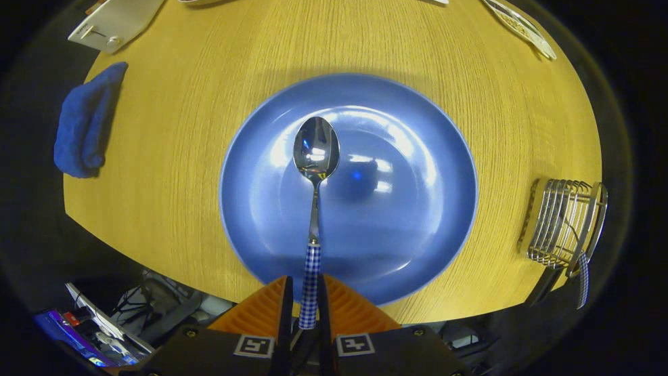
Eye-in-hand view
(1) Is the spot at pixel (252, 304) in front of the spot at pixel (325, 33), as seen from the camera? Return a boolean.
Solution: true
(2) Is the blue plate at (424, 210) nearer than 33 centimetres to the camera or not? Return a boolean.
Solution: true
